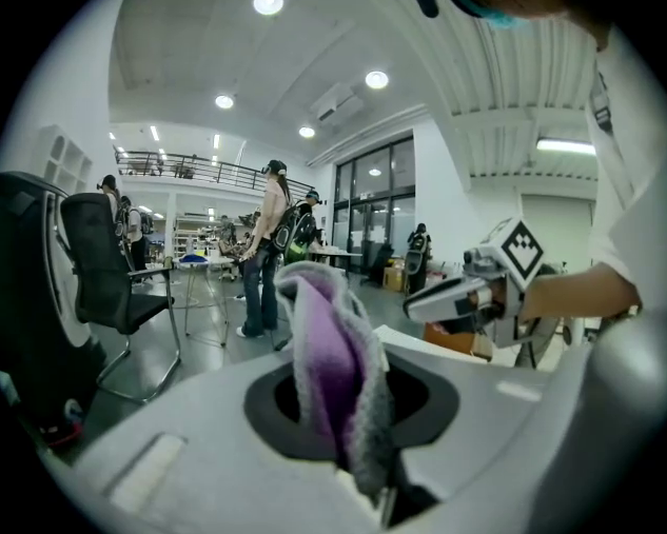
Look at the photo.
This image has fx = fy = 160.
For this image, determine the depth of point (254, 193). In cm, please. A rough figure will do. Estimated at 498 cm.
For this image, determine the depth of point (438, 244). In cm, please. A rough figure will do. Estimated at 331 cm.
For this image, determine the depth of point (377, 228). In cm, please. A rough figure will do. Estimated at 488 cm.
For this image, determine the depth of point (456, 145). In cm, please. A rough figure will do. Estimated at 152 cm.
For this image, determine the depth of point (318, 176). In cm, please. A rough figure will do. Estimated at 636 cm.
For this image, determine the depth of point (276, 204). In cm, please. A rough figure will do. Estimated at 121 cm.
